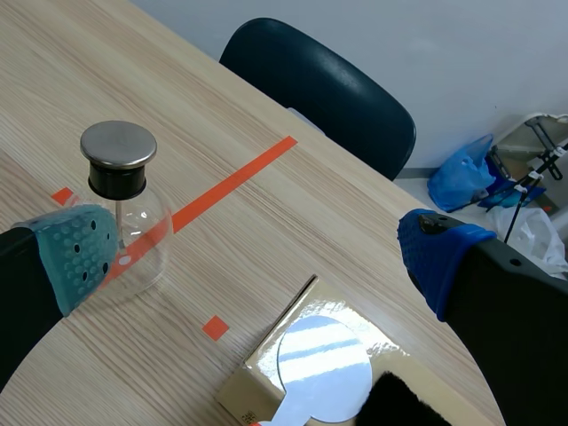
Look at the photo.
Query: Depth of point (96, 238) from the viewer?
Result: 0.099 m.
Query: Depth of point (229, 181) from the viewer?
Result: 0.468 m.
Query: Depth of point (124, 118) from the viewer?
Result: 0.481 m.
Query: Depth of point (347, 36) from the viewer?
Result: 1.108 m.
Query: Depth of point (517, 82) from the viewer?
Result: 1.574 m.
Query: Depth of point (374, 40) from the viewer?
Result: 1.151 m.
